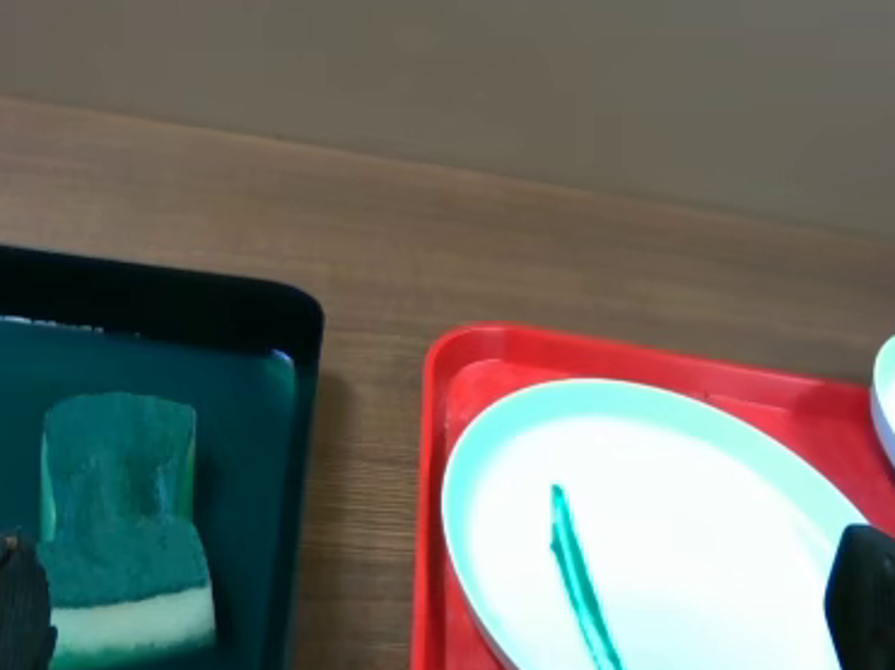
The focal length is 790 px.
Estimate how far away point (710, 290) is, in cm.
52.6
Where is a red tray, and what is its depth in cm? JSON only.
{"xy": [490, 360], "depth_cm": 40.3}
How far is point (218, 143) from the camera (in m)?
0.56
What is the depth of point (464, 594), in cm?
26.4
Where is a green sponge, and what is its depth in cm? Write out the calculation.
Location: (119, 553)
Opposite edges: (42, 536), (189, 522)
Size in pixels = sqrt((189 - 42)^2 + (536 - 522)^2) = 148 px
Actual size: about 4.4 cm
Depth = focal length * actual size / size in pixels = 790 * 4.4 / 148 = 23.5 cm
